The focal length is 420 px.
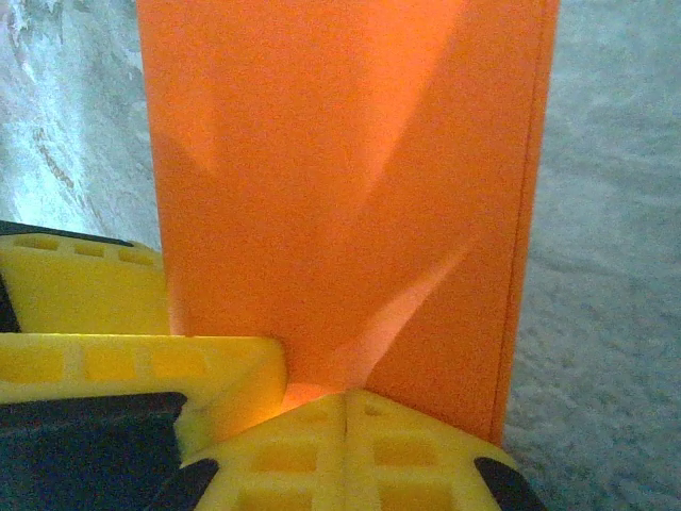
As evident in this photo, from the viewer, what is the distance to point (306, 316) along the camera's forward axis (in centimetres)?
9.4

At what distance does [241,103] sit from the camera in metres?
0.093

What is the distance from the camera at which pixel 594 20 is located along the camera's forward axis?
5.0 cm

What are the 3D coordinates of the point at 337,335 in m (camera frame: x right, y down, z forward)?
(-0.001, 0.017, 0.089)

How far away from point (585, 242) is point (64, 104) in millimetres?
230

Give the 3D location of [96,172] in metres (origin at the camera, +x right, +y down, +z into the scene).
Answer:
(-0.111, -0.037, 0.186)

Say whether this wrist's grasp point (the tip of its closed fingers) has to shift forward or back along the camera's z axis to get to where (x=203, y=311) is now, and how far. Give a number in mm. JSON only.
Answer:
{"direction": "forward", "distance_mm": 24}

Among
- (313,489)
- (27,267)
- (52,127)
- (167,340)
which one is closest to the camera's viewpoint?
(313,489)

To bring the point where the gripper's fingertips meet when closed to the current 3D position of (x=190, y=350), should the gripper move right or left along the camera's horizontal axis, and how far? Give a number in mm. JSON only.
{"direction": "left", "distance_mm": 31}

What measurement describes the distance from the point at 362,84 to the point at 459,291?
40 mm

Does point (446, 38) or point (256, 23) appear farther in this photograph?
point (256, 23)

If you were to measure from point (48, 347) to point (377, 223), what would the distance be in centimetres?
6.0

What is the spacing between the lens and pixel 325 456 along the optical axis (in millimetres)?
65

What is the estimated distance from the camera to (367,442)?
0.069 m

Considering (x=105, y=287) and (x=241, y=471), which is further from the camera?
(x=105, y=287)

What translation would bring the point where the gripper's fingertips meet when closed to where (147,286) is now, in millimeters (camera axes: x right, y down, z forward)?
(-59, -26, 29)

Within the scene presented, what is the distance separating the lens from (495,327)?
67 millimetres

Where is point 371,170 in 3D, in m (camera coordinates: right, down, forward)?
(0.005, -0.015, 0.076)

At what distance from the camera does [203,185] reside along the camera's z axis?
107 mm

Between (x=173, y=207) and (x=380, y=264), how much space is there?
68mm

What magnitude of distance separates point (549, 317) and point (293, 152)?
57mm

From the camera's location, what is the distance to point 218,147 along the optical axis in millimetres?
101

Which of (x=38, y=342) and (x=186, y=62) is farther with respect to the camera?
(x=186, y=62)

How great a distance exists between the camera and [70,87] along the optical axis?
187mm

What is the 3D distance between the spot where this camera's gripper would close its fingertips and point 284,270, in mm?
35

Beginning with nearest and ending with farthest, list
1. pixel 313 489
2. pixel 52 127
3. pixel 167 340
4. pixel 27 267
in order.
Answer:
pixel 313 489
pixel 167 340
pixel 27 267
pixel 52 127

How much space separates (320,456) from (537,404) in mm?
35
